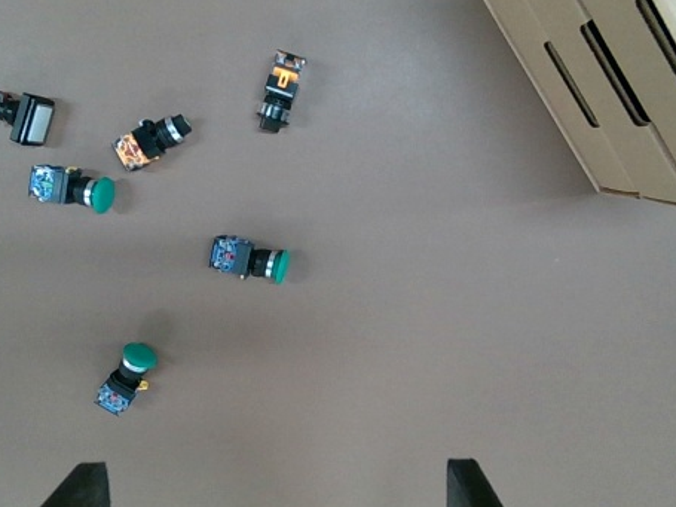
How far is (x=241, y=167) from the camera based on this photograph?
60.2 cm

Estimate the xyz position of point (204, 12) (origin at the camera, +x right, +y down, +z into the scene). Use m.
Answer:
(-0.135, -0.242, 0.574)

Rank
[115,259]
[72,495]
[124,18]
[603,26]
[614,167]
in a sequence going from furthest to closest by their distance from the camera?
[115,259]
[124,18]
[614,167]
[603,26]
[72,495]

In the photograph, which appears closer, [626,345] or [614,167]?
[614,167]

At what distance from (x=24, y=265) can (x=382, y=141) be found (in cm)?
41.3

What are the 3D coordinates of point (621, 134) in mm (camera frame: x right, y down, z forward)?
(235, -99, 484)

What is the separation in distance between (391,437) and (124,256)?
36.4 cm

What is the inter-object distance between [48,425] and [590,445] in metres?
0.630

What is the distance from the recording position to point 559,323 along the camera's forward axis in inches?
25.06

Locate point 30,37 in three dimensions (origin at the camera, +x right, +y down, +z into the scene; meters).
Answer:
(-0.315, -0.221, 0.576)

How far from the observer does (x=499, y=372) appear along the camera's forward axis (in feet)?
2.121

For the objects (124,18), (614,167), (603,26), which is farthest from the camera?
(124,18)

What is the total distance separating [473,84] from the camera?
0.589 metres

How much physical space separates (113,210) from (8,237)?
12.4cm

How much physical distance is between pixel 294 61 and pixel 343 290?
242mm

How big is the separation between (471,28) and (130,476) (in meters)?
0.626

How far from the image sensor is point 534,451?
0.664 meters

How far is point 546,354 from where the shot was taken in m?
0.643

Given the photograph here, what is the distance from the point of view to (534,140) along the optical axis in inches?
23.59

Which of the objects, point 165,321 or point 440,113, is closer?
point 440,113

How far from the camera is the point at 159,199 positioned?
60.8 centimetres

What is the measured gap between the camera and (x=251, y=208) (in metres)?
0.611

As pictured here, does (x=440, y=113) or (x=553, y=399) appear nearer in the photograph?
(x=440, y=113)
